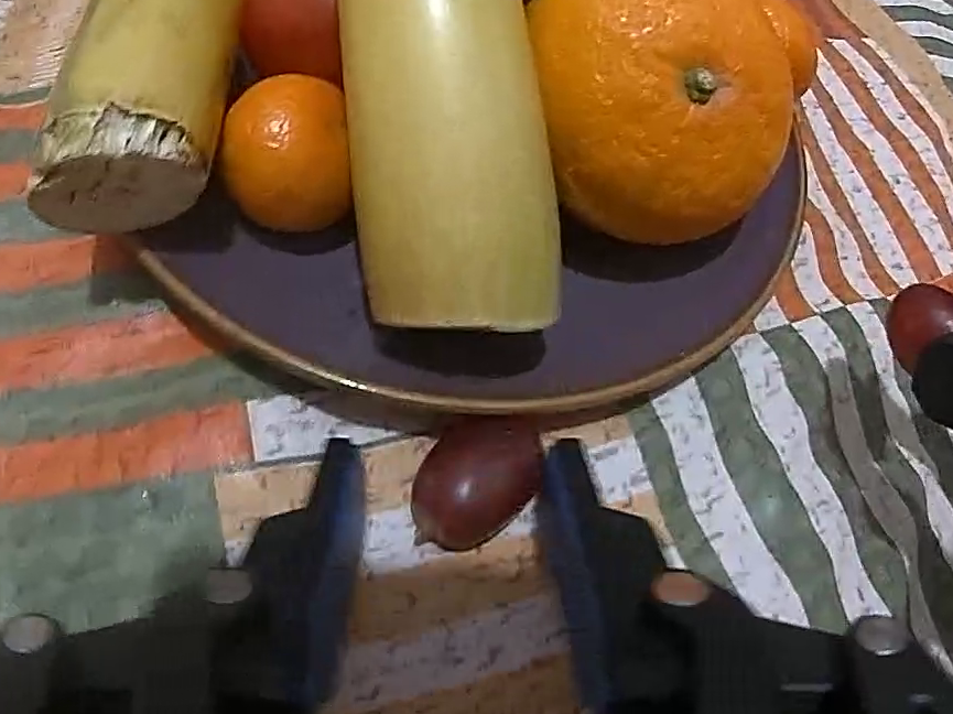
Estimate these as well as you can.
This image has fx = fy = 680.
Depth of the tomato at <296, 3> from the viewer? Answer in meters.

about 0.144 meters

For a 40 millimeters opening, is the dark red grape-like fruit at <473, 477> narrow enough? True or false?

true

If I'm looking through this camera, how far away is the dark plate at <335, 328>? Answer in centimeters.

about 13.7 centimeters

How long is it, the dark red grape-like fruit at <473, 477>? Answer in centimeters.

about 3.0 centimeters

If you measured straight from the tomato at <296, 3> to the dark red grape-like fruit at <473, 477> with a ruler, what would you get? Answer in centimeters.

about 11.0 centimeters

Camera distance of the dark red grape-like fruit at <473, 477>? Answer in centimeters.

about 11.9 centimeters

